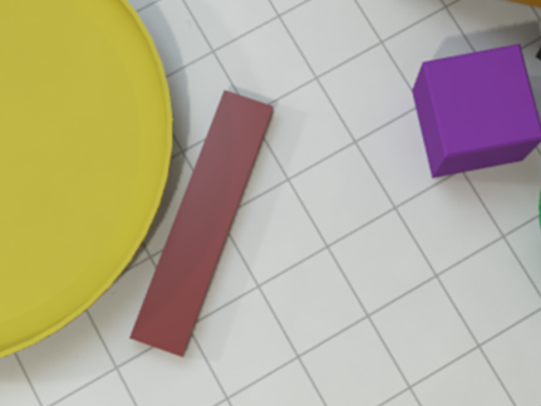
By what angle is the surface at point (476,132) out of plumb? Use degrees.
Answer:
90
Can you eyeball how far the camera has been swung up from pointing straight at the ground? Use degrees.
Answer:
11
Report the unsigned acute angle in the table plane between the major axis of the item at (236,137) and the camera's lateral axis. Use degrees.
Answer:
70
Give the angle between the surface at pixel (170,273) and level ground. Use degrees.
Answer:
0
